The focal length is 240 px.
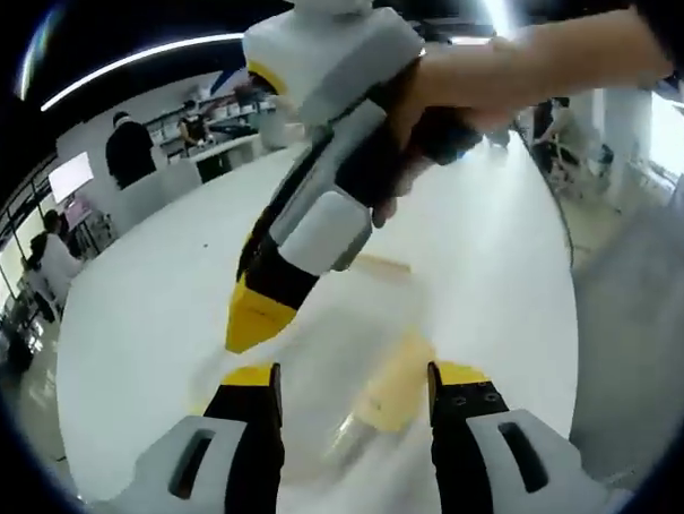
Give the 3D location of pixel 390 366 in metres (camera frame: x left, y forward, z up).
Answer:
(-0.041, 0.189, -0.094)

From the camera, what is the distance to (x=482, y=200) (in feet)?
1.322

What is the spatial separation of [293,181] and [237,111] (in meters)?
5.251

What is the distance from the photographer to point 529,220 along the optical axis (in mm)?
327

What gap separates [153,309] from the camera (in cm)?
28.7

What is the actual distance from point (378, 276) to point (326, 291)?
0.064 metres

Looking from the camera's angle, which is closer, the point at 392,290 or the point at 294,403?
the point at 294,403

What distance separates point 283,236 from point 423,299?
0.197 m

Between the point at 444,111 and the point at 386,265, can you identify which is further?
the point at 386,265

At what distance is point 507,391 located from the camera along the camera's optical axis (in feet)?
0.459

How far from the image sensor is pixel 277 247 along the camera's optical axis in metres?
0.087

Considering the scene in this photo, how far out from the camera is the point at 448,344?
0.193 meters

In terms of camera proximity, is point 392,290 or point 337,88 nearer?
point 337,88

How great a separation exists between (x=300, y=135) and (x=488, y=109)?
2.944ft

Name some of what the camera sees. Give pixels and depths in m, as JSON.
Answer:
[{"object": "blurred container", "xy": [358, 365], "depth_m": 0.195}]

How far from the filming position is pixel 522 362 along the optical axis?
15.4cm

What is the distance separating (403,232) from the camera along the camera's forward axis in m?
0.349

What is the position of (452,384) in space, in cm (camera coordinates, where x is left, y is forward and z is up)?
(-4.3, 7.7, -5.0)
